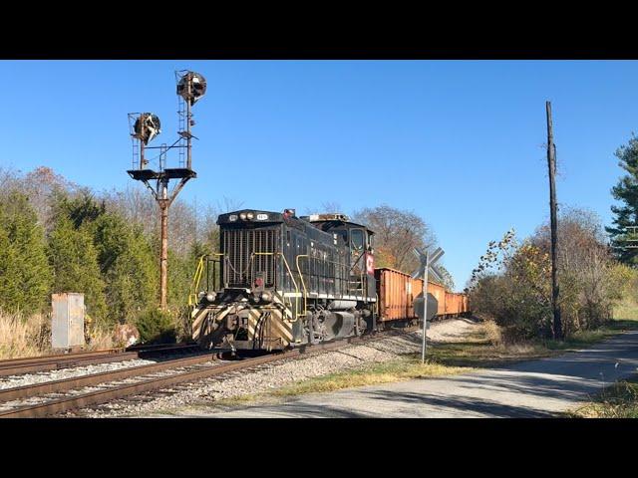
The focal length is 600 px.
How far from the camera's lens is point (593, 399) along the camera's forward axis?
384 inches

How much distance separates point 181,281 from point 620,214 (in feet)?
110

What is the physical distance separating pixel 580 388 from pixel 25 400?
9.90 metres

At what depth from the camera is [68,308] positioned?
59.6 ft

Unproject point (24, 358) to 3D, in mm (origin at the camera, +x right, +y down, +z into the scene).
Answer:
(-7940, 3238, 16125)

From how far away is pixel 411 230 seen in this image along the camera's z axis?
77.1m

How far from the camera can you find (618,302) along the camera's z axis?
144 ft

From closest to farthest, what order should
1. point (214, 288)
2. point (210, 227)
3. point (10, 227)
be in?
point (214, 288)
point (10, 227)
point (210, 227)

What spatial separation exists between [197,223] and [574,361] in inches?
1863

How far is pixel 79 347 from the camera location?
19.2 m

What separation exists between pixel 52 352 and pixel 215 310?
7044 millimetres

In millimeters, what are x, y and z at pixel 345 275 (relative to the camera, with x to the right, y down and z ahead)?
(989, 1362, 22391)

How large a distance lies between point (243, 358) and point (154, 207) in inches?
1726

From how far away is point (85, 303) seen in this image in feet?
75.5

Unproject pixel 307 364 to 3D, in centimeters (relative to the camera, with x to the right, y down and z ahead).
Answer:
(-30, 328, 1557)

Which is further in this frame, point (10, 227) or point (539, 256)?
point (539, 256)

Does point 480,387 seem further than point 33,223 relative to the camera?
No

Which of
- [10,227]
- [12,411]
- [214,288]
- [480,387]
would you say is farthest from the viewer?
[10,227]

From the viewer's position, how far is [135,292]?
2672 cm

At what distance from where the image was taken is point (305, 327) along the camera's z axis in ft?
58.4

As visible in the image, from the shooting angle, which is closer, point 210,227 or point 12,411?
point 12,411

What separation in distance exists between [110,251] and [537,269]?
62.5 feet

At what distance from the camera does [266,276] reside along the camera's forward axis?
16.2 meters
